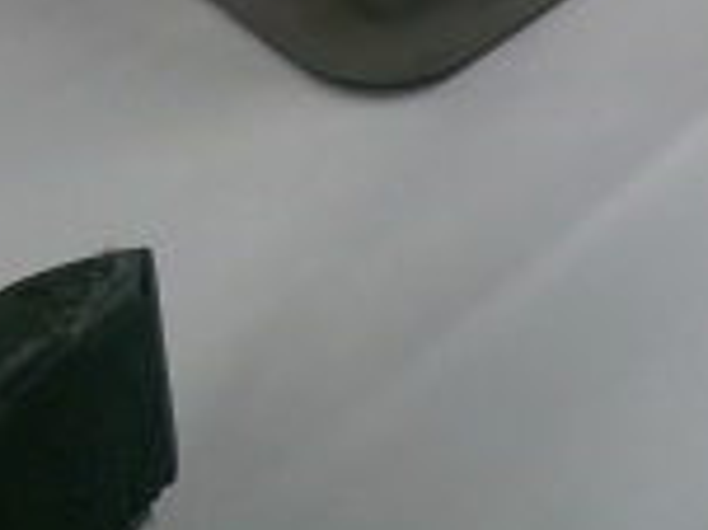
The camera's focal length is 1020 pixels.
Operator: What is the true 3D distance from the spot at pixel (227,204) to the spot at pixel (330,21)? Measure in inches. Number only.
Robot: 1.4
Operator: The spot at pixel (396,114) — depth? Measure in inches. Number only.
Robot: 7.6
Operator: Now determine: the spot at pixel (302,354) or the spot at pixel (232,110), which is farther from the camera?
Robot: spot at pixel (232,110)
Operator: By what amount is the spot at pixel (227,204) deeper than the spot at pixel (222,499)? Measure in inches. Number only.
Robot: 1.2
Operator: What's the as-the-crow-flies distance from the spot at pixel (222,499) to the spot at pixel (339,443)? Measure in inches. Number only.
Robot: 0.7
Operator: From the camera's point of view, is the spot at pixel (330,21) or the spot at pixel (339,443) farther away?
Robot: spot at pixel (330,21)
